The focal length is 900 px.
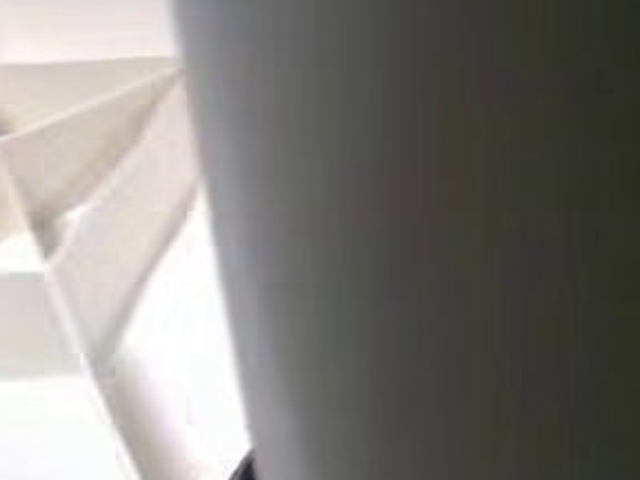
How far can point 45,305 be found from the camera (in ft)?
0.89

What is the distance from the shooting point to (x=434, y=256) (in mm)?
46

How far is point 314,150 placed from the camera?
0.158ft

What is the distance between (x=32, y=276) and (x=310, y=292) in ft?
0.77

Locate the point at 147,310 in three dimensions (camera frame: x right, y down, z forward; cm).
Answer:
(-5.0, 2.1, 28.2)

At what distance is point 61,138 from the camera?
35.7cm

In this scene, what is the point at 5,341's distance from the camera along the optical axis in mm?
274

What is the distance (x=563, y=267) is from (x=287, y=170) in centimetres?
1.6

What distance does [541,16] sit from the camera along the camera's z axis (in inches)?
1.58

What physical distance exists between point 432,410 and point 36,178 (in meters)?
0.31

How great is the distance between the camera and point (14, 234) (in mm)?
329

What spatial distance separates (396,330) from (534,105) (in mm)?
15

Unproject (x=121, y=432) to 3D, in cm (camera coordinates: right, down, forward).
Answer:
(-4.9, 4.8, 23.2)

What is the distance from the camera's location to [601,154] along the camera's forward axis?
41mm

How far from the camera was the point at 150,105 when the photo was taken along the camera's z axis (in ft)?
1.25

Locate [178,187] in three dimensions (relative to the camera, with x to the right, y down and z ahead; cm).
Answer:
(-5.0, -1.8, 34.4)
